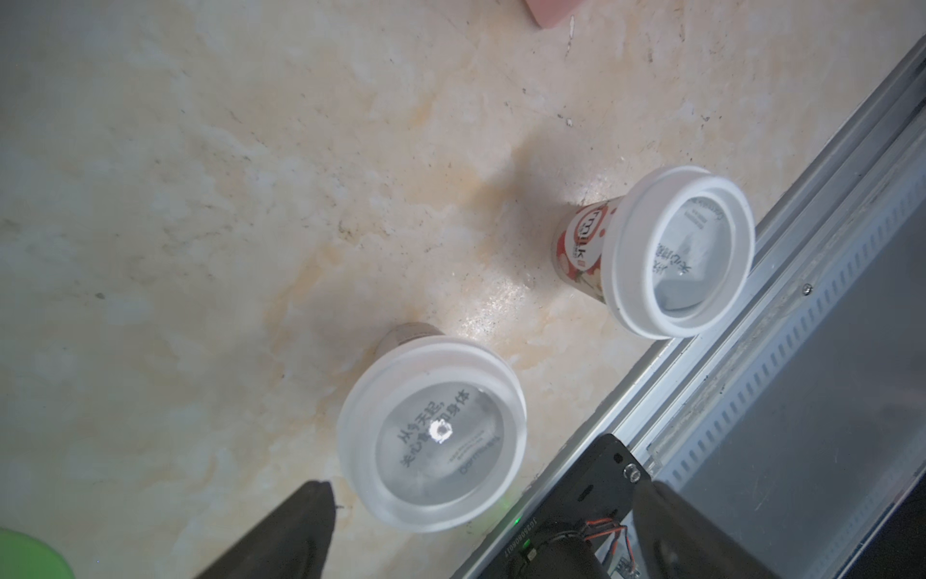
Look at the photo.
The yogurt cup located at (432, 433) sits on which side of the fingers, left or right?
left
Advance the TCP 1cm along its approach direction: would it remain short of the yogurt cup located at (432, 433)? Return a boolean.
true
